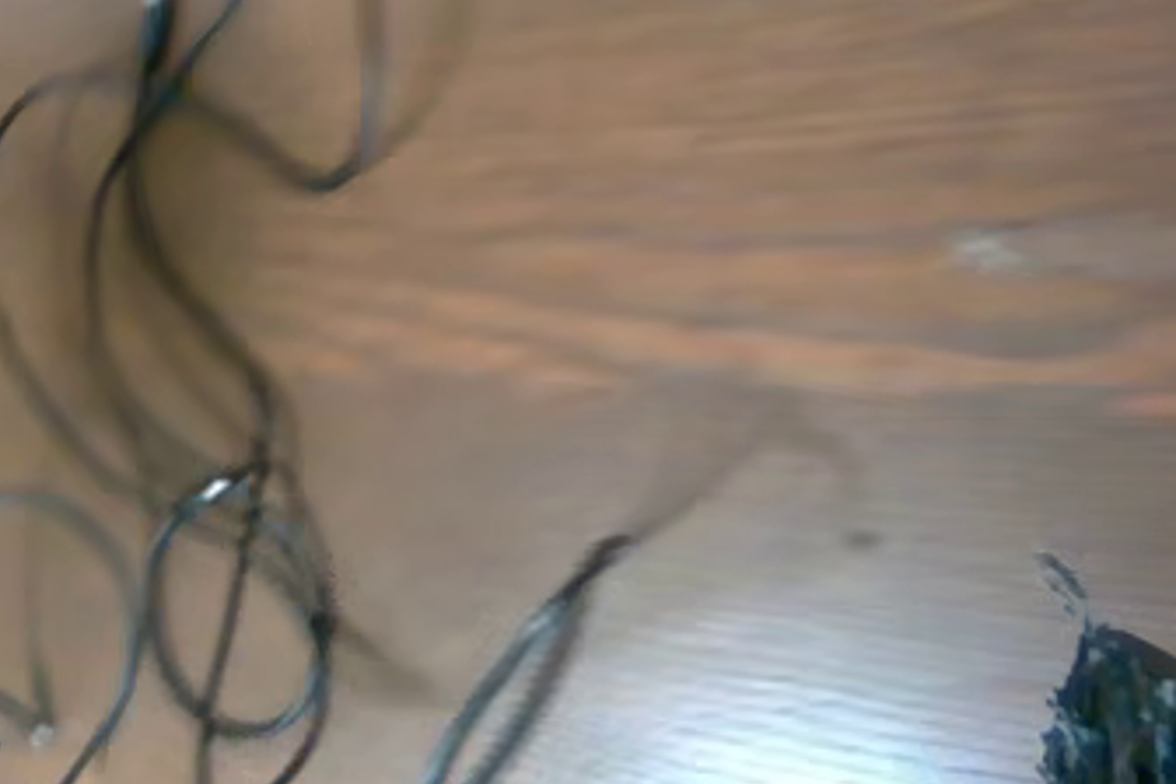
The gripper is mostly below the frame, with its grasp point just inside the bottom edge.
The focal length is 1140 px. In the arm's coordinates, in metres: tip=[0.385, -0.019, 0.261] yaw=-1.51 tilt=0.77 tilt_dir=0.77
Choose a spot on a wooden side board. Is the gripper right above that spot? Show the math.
Wooden side board: pixel (981, 204)
Spot straight below the gripper: (975, 562)
Gap right in the picture ~ 0.007 m
Gap up in the picture ~ 0.102 m
Picture right, in the arm's axes = (cos(yaw), sin(yaw)) = (cos(-1.51), sin(-1.51)) = (0.061, -0.998)
Picture up, in the arm's axes = (-sin(yaw), cos(yaw)) = (0.998, 0.061)
Move = gap right * picture right + gap up * picture up = 0.007 * (0.061, -0.998) + 0.102 * (0.998, 0.061) = (0.102, -0.001) m
Target = tip + move = (0.385, -0.019) + (0.102, -0.001) = (0.487, -0.020) m
Length of the move = sqrt(0.102**2 + (-0.001)**2) = 0.102 m
Lined up (within 0.02 m)? 0.102 >= 0.02, so no
